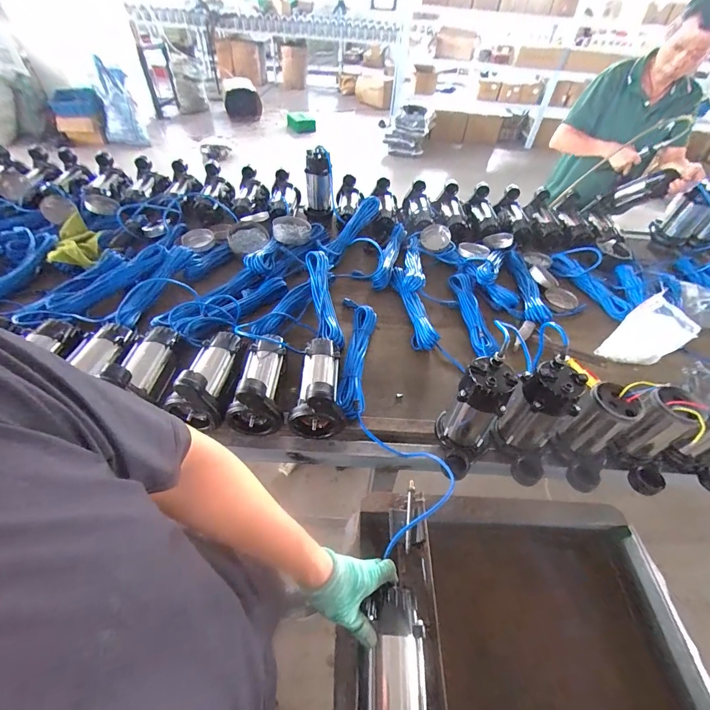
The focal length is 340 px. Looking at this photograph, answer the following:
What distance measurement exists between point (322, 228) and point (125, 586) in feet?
4.167

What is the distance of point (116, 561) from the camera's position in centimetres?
21.2

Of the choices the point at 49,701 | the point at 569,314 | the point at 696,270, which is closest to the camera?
the point at 49,701

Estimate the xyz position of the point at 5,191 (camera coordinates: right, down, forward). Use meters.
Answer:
(-1.384, -0.649, 1.358)

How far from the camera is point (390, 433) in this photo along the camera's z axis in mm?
811

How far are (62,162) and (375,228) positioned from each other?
141.7 centimetres

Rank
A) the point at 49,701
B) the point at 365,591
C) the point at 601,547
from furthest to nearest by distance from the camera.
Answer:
the point at 601,547, the point at 365,591, the point at 49,701

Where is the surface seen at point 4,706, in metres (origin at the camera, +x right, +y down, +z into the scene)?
(-0.149, 0.150, 0.146)

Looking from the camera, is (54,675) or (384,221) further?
(384,221)

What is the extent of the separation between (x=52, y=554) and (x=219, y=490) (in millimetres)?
229

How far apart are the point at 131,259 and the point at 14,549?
3.927 feet

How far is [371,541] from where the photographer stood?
2.404 ft

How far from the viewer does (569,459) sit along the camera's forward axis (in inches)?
29.55

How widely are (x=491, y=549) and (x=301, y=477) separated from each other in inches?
35.11

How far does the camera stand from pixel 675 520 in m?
1.329

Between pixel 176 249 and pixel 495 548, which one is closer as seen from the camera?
pixel 495 548

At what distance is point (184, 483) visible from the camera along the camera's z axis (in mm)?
395

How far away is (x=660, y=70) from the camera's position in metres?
1.282

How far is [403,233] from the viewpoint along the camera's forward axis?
1.327m

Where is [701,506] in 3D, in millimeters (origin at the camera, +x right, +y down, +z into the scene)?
(1293, 567, 1282)

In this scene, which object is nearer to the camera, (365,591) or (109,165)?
(365,591)

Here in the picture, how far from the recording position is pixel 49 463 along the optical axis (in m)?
0.208

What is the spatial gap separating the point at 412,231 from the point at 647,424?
3.221 feet
